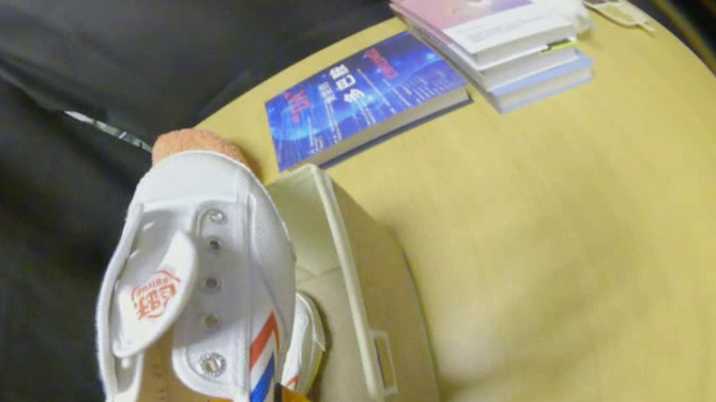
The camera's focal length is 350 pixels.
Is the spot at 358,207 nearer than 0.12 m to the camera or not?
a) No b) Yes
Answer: a)
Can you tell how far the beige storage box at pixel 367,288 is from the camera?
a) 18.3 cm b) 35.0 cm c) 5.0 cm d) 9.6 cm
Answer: a)
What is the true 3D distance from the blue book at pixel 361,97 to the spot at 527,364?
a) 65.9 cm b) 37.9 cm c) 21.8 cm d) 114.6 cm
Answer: b)
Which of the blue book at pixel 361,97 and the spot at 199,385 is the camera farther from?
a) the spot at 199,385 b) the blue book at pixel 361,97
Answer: b)
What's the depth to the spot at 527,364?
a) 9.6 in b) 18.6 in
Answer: a)
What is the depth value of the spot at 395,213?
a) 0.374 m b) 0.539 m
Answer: a)
